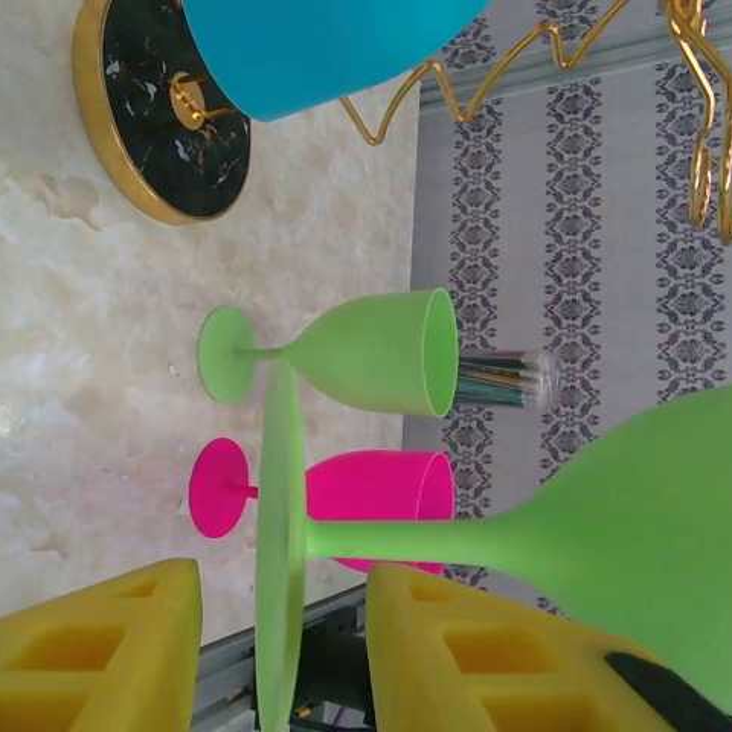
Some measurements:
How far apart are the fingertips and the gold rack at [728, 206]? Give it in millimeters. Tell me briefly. Right now, the gold rack at [728, 206] is 251 mm from the gripper tips.
